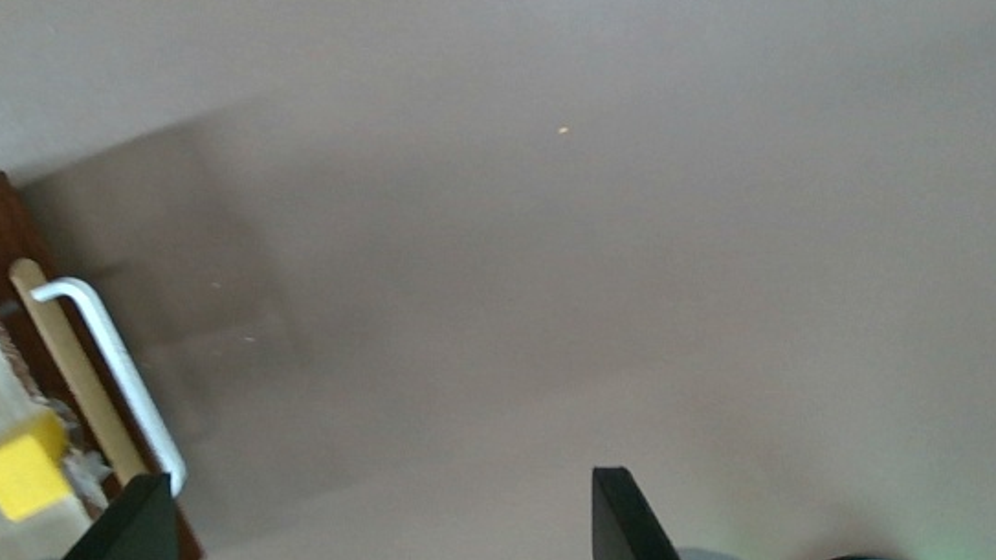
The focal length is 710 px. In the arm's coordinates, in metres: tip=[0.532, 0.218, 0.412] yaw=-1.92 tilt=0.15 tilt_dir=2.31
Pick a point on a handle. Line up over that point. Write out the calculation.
Handle: pixel (116, 368)
Spot straight below the gripper: (449, 169)
Gap right in the image ≈ -0.214 m
Gap up in the image ≈ -0.106 m
Image right, in the arm's axes = (cos(yaw), sin(yaw)) = (cos(-1.92), sin(-1.92)) = (-0.342, -0.940)
Image up, in the arm's axes = (-sin(yaw), cos(yaw)) = (0.940, -0.342)
Move = gap right · image right + gap up · image up = -0.214 · (-0.342, -0.940) + (-0.106) · (0.940, -0.342) = (-0.026, 0.237) m
New position = tip + move = (0.532, 0.218) + (-0.026, 0.237) = (0.506, 0.455) m
Length of the move = √((-0.026)² + 0.237²) = 0.238 m
Lined up before the move (within 0.02 m)? 0.238 ≥ 0.02, so no
